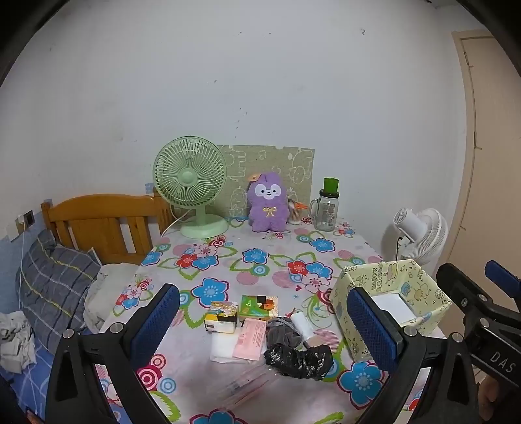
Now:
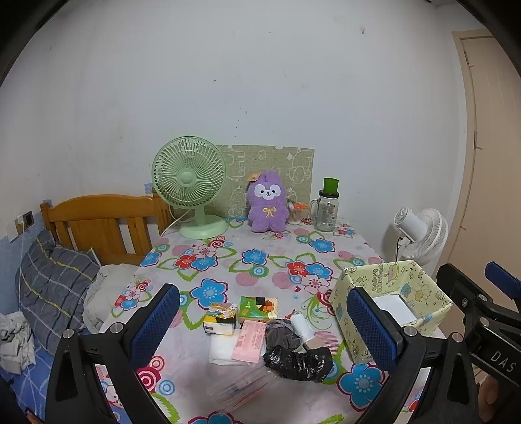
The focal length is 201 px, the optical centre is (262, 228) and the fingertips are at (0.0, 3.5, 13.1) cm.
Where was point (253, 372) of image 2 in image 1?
[254, 370]
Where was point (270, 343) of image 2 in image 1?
[270, 341]
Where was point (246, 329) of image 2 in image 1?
[246, 327]
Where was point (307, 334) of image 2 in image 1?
[308, 332]
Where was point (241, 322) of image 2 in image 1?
[242, 321]
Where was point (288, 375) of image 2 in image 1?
[288, 372]
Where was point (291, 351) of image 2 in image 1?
[291, 349]
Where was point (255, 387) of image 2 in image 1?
[256, 385]
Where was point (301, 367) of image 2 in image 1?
[301, 364]
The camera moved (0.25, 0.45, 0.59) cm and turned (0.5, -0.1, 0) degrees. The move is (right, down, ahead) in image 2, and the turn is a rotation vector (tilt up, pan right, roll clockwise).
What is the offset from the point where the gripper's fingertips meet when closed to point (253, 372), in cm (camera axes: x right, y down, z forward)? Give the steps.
In image 1: (254, 370)
Lens distortion: too large to triangulate
Depth ≈ 25.1 cm
Right of the camera ≈ -1.4 cm
Down from the camera ≈ 22.2 cm
Offset = (right, down, depth) − fingertips = (-1.4, 22.2, 25.1) − (0.0, 3.5, 13.1) = (-1.4, 18.7, 12.0) cm
Between the fingers? no
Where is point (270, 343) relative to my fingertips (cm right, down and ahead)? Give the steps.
In image 1: (270, 341)
Lens distortion: too large to triangulate
Depth ≈ 28.2 cm
Right of the camera ≈ 1.2 cm
Down from the camera ≈ 18.3 cm
Offset = (right, down, depth) − fingertips = (1.2, 18.3, 28.2) − (0.0, 3.5, 13.1) = (1.2, 14.8, 15.1) cm
Between the fingers? no
